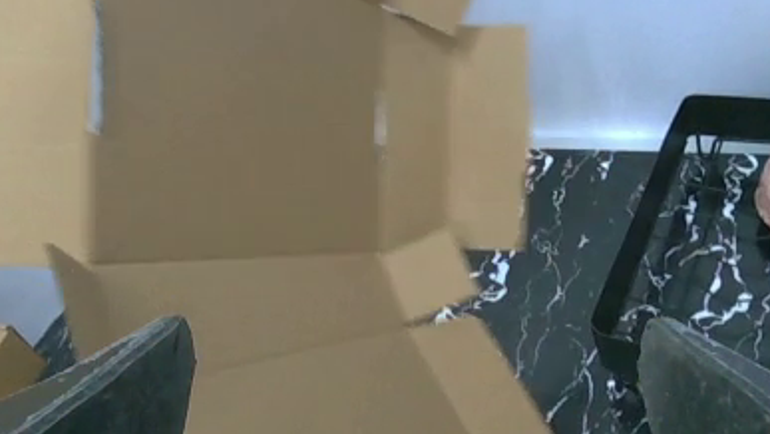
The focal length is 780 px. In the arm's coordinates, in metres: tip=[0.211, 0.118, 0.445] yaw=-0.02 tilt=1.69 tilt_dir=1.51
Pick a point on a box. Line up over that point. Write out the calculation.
Box: at (199, 84)
Going straight down, the gripper lands: below the picture
Error right in the picture ≈ -0.132 m
Error up in the picture ≈ 0.236 m
Picture right, in the arm's axes = (cos(yaw), sin(yaw)) = (cos(-0.02), sin(-0.02)) = (1.000, -0.020)
Picture up, in the arm's axes = (-sin(yaw), cos(yaw)) = (0.020, 1.000)
Move = error right × picture right + error up × picture up = -0.132 × (1.000, -0.020) + 0.236 × (0.020, 1.000) = (-0.127, 0.239) m
Goal = tip + move = (0.211, 0.118) + (-0.127, 0.239) = (0.084, 0.357) m
Length of the move = √((-0.127)² + 0.239²) = 0.271 m
Lined up before moving (within 0.02 m)? 0.271 ≥ 0.02, so no
